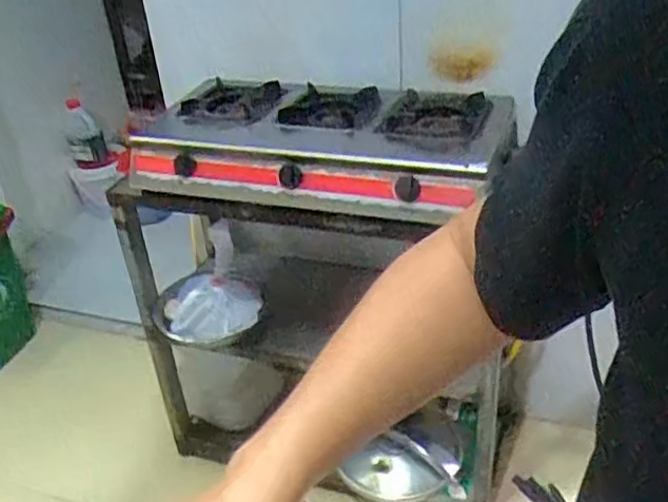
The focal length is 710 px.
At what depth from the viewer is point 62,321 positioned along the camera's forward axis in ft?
7.124

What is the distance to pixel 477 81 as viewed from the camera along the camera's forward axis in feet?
4.484

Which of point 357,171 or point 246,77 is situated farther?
point 246,77

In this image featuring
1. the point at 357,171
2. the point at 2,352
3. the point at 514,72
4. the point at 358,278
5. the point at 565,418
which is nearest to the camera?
the point at 357,171

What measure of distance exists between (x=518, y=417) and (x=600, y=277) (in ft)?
4.654

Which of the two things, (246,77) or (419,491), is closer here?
(246,77)

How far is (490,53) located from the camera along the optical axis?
4.635 feet

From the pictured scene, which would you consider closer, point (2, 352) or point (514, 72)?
point (514, 72)

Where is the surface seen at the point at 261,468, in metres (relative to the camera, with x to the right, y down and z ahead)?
(-0.044, 0.133, 0.435)

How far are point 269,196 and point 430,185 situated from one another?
28.5cm

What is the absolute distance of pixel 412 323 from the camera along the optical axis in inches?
18.58

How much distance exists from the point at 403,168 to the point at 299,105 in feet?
1.013

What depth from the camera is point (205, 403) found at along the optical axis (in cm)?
176.2

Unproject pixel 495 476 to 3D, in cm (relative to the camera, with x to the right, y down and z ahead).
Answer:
(37.8, 52.5, 165.6)

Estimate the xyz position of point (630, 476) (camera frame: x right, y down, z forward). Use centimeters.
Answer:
(15.9, 12.1, 38.1)

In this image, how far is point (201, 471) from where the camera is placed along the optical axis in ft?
5.879

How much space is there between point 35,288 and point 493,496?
5.635 ft

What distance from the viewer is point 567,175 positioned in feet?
1.139

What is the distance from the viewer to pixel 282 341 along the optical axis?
5.086 ft

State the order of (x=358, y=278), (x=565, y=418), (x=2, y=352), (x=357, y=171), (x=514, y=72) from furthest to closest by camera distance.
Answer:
1. (x=2, y=352)
2. (x=565, y=418)
3. (x=358, y=278)
4. (x=514, y=72)
5. (x=357, y=171)

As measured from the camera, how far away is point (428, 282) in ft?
1.575

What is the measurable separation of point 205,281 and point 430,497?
706mm

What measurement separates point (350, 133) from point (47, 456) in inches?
44.22
